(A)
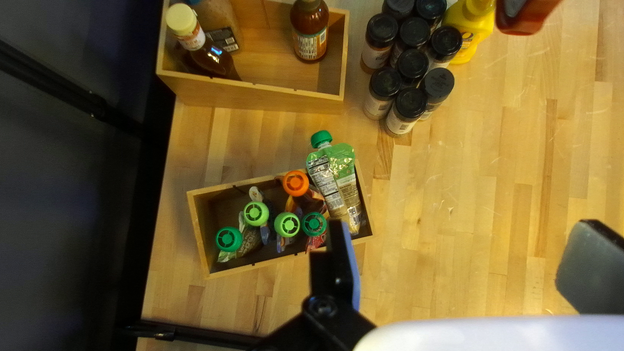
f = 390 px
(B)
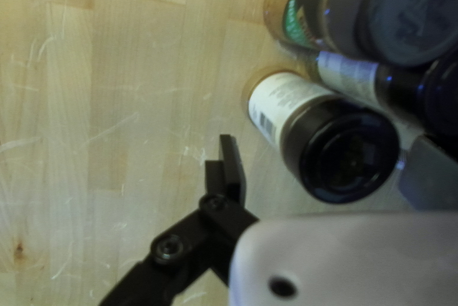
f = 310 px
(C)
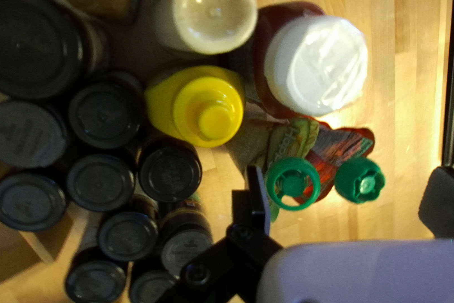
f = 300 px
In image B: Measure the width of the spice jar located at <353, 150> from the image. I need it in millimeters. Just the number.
44

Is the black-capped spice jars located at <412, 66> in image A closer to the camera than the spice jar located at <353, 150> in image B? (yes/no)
No.

